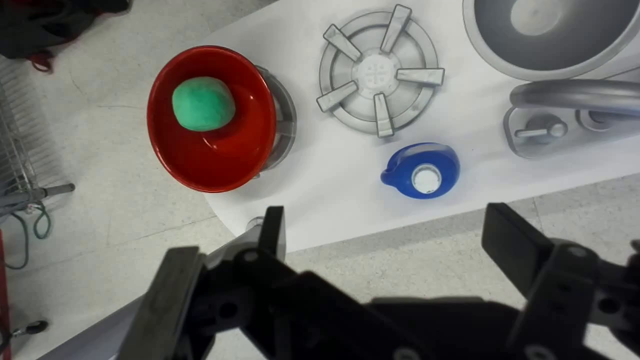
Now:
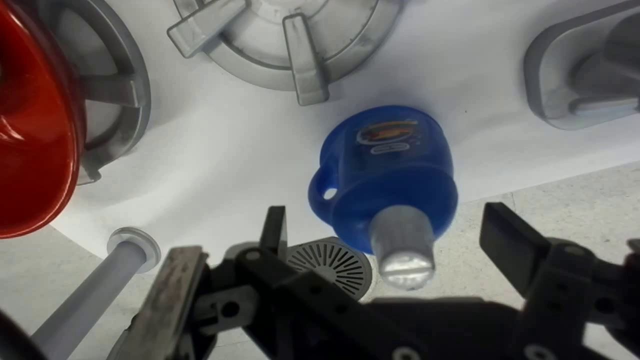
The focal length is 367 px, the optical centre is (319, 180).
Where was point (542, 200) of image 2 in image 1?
hidden
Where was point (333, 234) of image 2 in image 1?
[390, 227]
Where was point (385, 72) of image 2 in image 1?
[426, 126]
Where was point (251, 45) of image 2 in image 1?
[354, 110]
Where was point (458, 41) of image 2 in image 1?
[465, 111]
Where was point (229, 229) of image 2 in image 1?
[324, 221]
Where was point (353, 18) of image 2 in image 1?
[409, 97]
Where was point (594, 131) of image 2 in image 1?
[551, 164]
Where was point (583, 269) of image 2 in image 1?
on the gripper
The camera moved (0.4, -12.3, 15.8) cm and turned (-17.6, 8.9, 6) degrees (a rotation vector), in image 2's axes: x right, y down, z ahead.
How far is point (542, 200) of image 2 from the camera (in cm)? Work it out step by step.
Same point in image 1: hidden, so can't triangulate
Estimated depth ~ 71.0 cm
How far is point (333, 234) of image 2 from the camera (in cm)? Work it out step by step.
Same point in image 1: (390, 227)
Lens distortion: small
Corrected for the turn = (390, 227) rotated by (17.6, -8.9, -6) degrees = (331, 109)
Shift in y = 109 - 234 = -125 px
Pixels from centre = 109 - 180 = -71 px
Depth = (focal length * move down - pixels from centre * move ahead) / shift = (367 * (-12.3) - (-71) * 15.8) / (-125) = (-4514.1 - (-1121.8)) / (-125) = -3392.3 / (-125) = 27.1 cm
